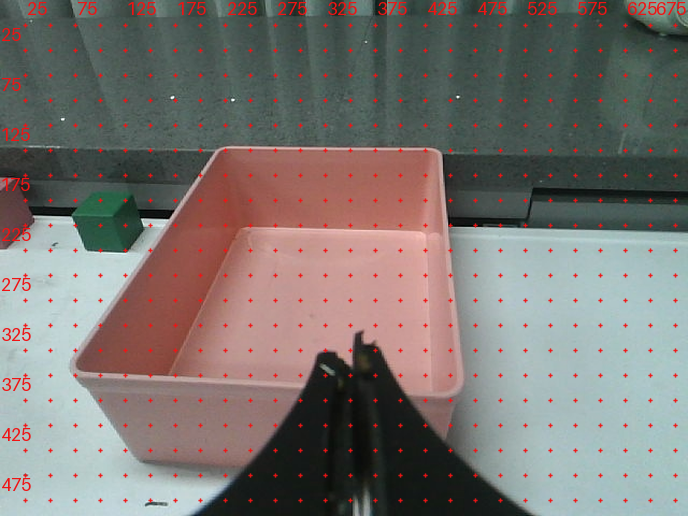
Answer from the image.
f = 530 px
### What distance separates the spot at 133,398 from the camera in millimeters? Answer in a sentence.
From the viewpoint of this photo, the spot at 133,398 is 332 mm away.

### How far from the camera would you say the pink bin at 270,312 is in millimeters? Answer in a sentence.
The depth at the pink bin at 270,312 is 501 mm.

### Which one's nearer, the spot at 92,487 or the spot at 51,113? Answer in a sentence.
Of the two, the spot at 92,487 and the spot at 51,113, the one nearest the camera is the spot at 92,487.

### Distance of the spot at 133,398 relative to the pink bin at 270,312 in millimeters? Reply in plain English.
Straight-line distance, the pink bin at 270,312 to the spot at 133,398: 183 mm.

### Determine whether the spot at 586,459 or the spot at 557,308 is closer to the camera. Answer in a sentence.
The nearer to the camera, of the spot at 586,459 and the spot at 557,308, is the spot at 586,459.

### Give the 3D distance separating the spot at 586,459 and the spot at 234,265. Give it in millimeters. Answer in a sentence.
From the spot at 586,459 to the spot at 234,265 it is 365 mm.

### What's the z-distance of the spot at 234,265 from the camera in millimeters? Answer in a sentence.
In camera coordinates, the spot at 234,265 has a depth of 562 mm.

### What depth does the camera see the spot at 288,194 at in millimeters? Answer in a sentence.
From the viewpoint of this photo, the spot at 288,194 is 588 mm away.

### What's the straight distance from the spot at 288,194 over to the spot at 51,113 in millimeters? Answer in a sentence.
The distance separating the spot at 288,194 and the spot at 51,113 is roughly 340 mm.

